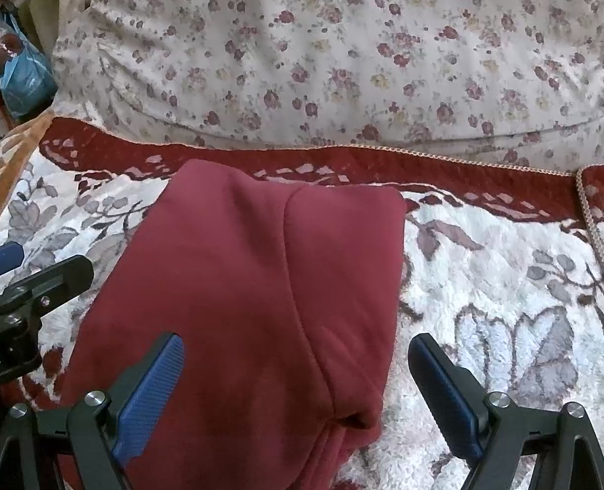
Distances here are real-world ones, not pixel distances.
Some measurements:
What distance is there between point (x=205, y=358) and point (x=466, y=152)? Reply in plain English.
The real-world distance between point (x=205, y=358) and point (x=466, y=152) is approximately 42.1 centimeters.

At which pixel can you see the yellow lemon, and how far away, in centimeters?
I don't see a yellow lemon.

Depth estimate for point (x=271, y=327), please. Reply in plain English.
Along the camera's viewing axis, point (x=271, y=327) is 14.4 centimeters out.

